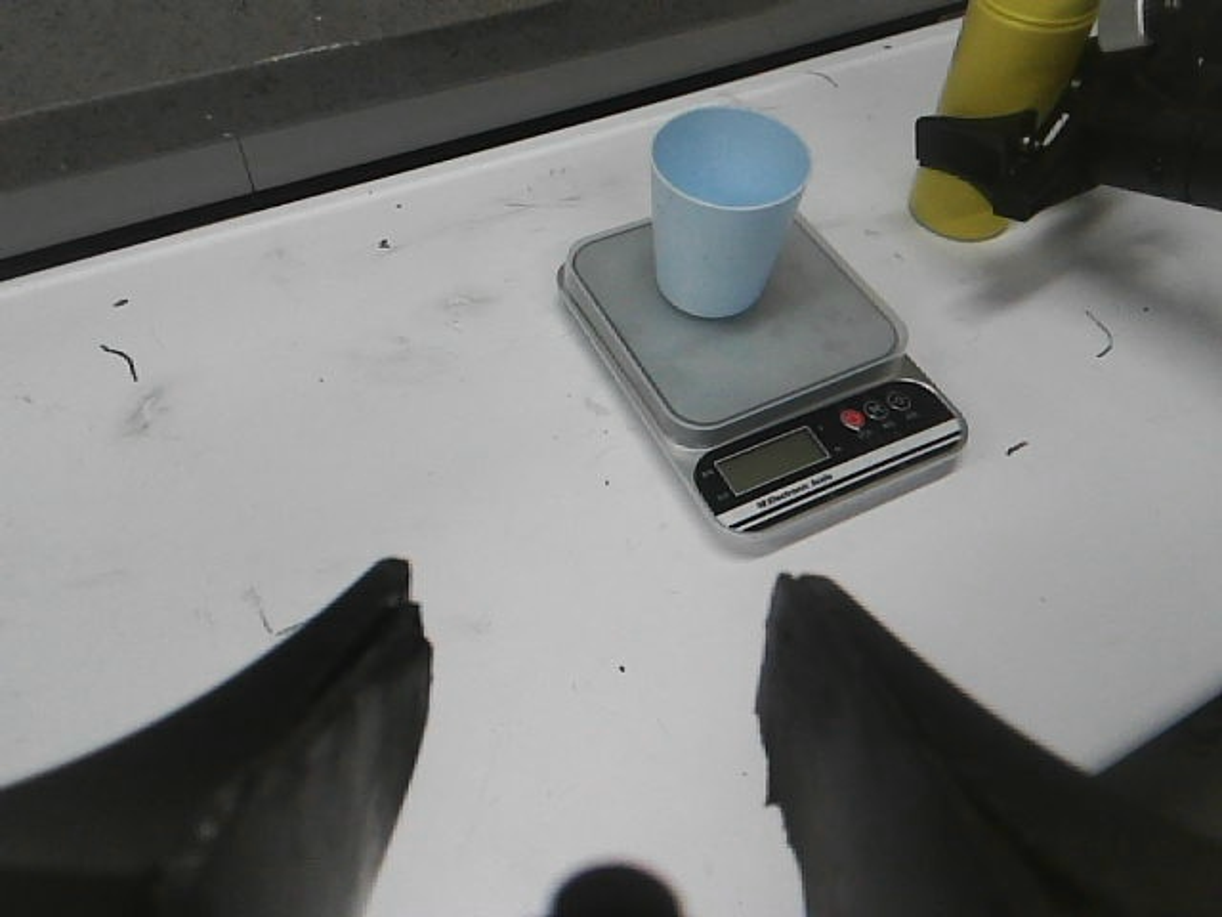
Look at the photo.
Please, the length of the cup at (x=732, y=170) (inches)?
I make the cup at (x=732, y=170) about 4.0 inches.
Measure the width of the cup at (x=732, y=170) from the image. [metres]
Maybe 0.064 metres.
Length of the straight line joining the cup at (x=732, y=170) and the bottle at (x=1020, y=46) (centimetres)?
About 16.4 centimetres apart.
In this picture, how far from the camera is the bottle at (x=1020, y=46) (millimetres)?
487 millimetres from the camera.
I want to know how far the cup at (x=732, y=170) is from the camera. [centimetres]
47.4 centimetres, roughly.
